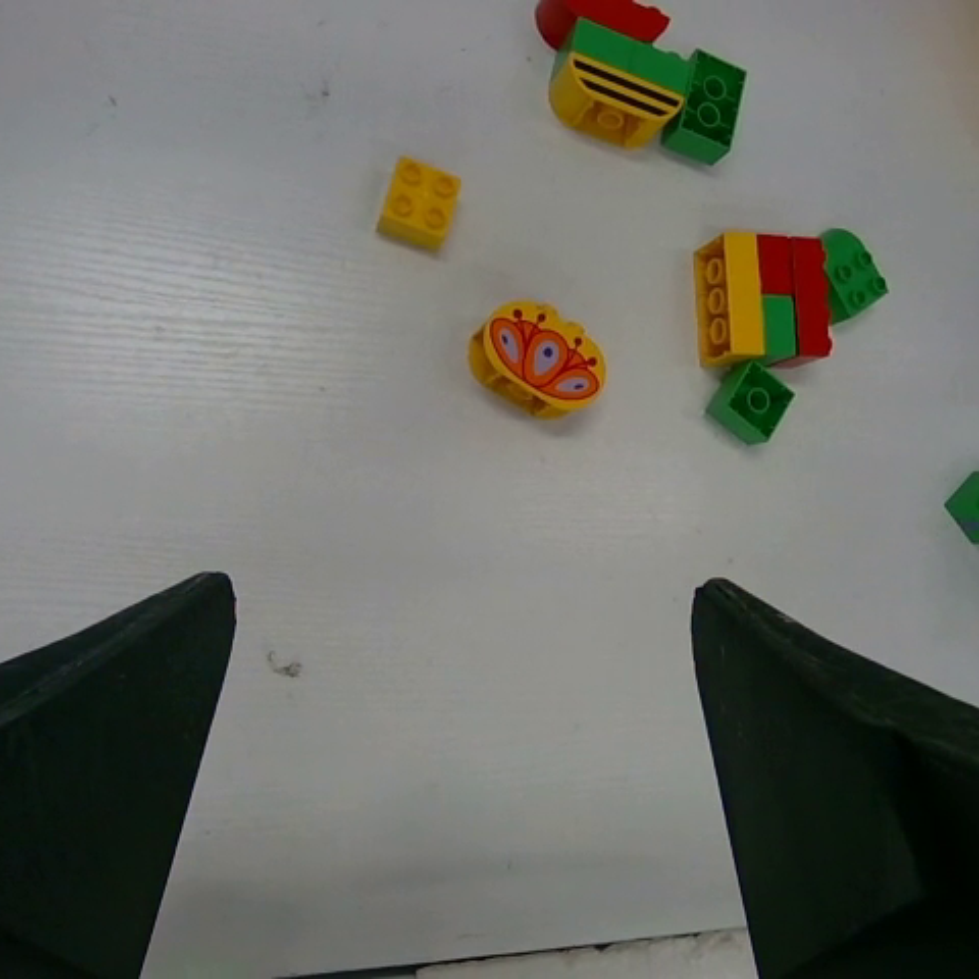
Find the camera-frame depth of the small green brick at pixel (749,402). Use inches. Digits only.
16.5
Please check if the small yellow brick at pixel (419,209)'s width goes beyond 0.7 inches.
yes
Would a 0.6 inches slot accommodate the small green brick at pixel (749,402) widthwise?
no
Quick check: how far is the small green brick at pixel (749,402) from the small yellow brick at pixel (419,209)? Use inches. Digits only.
7.7
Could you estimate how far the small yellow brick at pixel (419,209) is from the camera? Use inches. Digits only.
14.5
